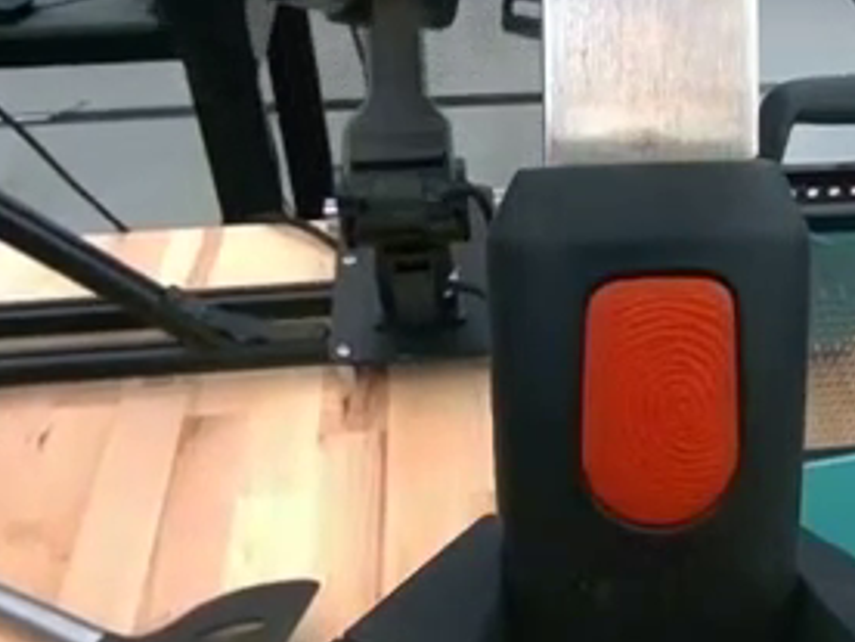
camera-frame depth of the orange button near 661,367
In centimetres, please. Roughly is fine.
8 centimetres.
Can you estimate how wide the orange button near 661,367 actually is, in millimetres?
12 millimetres.
